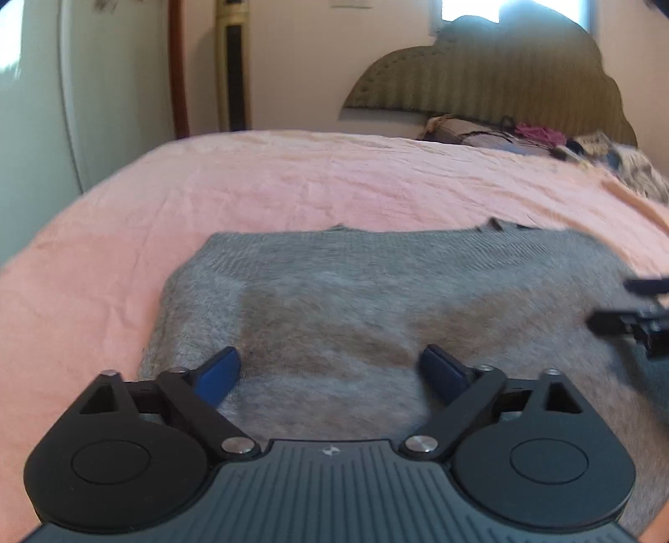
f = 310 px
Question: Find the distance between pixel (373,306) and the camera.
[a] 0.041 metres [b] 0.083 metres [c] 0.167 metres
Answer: c

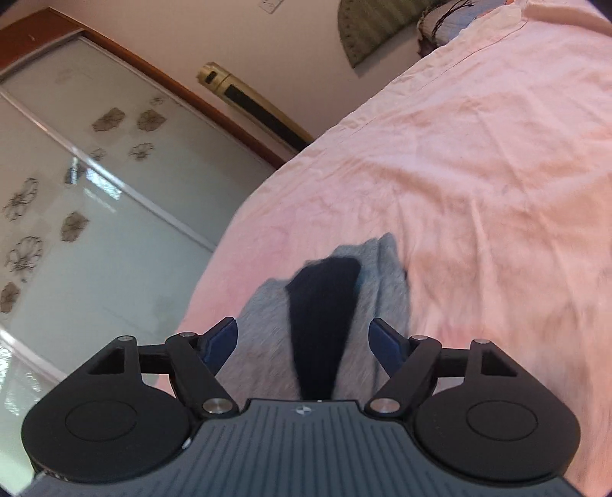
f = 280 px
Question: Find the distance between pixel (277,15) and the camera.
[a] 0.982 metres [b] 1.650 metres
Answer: a

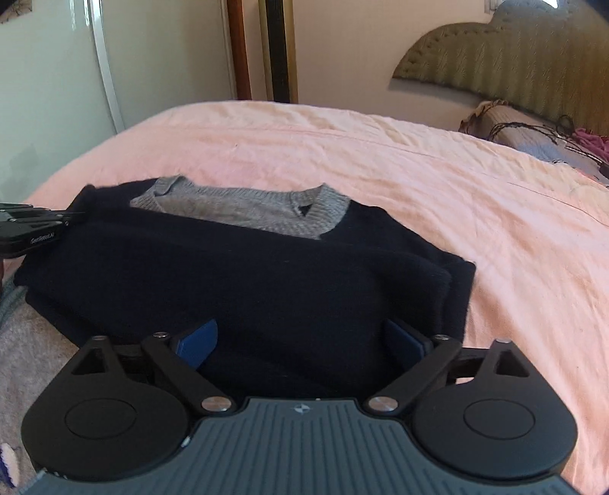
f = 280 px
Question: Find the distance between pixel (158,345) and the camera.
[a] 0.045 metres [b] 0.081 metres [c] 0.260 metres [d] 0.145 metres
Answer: b

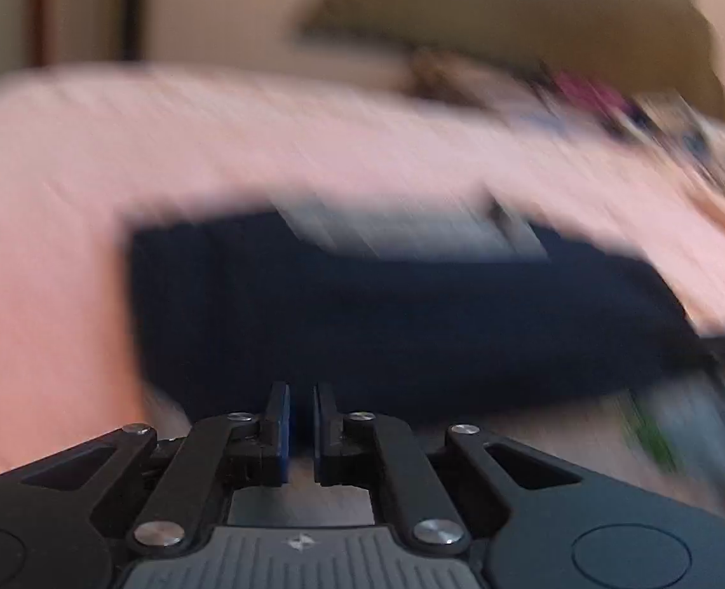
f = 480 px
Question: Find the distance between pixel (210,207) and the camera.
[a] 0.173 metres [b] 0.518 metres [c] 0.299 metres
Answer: c

